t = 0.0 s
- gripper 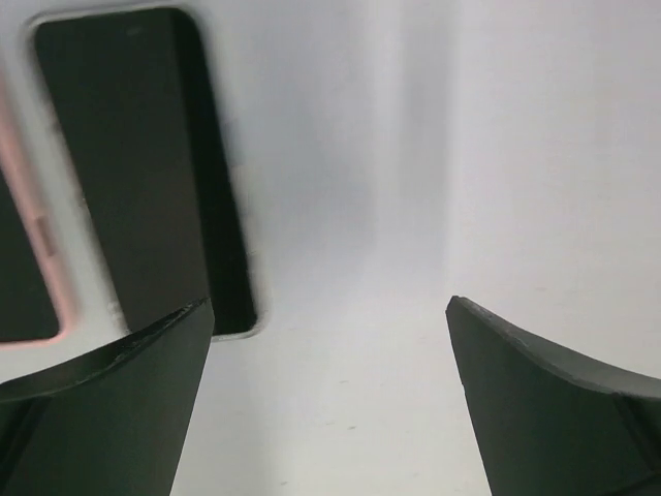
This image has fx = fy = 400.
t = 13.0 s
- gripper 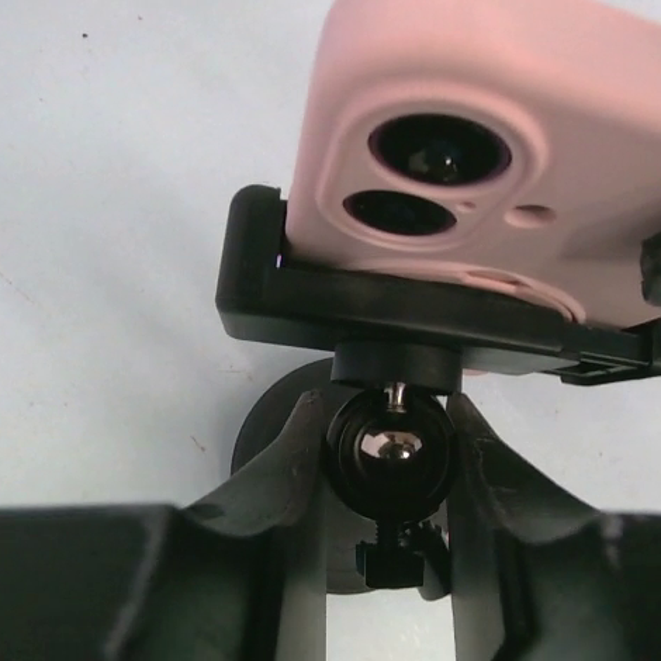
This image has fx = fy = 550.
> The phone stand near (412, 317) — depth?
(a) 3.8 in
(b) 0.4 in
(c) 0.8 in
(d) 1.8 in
a
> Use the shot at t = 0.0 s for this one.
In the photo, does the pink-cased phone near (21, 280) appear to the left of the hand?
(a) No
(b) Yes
b
